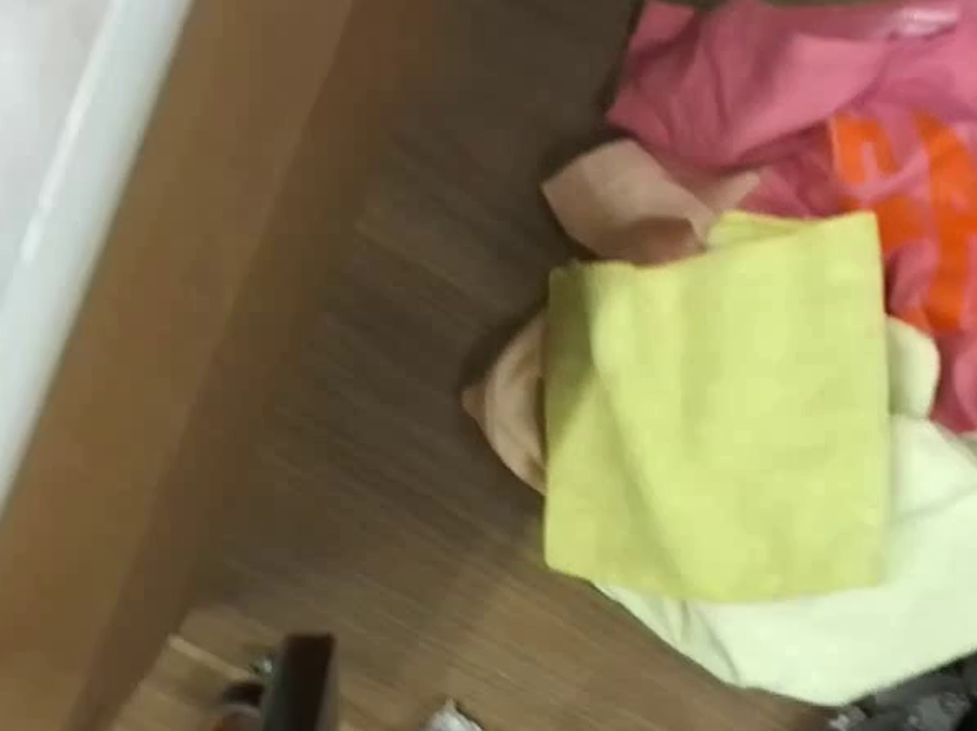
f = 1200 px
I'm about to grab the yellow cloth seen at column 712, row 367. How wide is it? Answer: 161 mm.
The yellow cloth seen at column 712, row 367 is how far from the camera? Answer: 543 mm.
